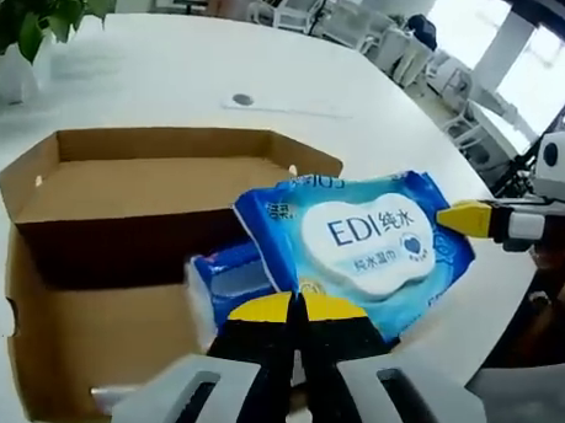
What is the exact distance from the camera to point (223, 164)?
1.056 feet

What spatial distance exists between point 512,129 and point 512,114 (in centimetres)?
113.3

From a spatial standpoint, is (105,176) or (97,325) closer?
(97,325)

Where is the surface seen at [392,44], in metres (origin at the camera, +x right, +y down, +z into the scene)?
(1.682, -2.530, 3.142)

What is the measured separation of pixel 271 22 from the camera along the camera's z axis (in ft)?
6.733

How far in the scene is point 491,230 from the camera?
15.7cm

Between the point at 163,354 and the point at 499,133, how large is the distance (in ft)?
7.637

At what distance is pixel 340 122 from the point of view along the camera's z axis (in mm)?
527

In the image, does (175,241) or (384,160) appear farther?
(384,160)

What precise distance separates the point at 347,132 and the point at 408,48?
3916 millimetres

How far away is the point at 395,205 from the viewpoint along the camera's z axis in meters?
0.184

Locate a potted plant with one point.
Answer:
(25, 6)

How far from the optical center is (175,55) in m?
0.492

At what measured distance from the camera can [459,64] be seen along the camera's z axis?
11.134ft

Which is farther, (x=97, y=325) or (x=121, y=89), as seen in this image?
(x=121, y=89)

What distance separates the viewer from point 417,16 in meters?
2.697

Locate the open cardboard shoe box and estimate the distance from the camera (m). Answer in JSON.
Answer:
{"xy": [143, 242], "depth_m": 0.198}

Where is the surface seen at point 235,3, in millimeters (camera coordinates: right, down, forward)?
(-540, -2153, 2053)

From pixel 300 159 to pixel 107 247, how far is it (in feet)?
0.734

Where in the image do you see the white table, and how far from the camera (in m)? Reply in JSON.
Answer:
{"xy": [191, 68], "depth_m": 0.477}
